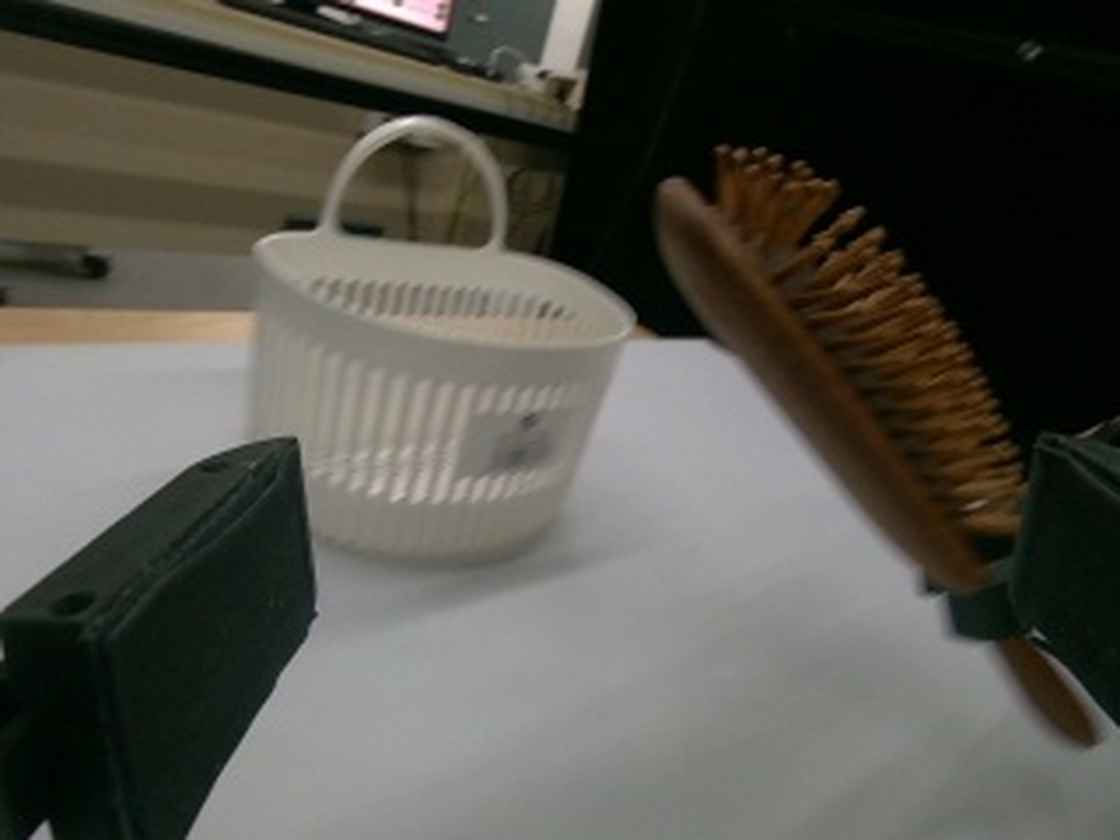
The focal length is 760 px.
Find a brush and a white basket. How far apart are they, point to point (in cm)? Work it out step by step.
Brush: at (810, 302), depth ≈ 18.7 cm
White basket: at (435, 348), depth ≈ 25.9 cm
Gap in the image plane ≈ 10.6 cm
Depth gap = 25.9 - 18.7 = 7.2 cm
Straight-line distance = √(gap in the image plane² + depth gap²) = √(10.6² + 7.2²) = 12.8 cm
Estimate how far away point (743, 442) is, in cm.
52.6
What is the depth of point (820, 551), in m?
0.417
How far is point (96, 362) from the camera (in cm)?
37.8
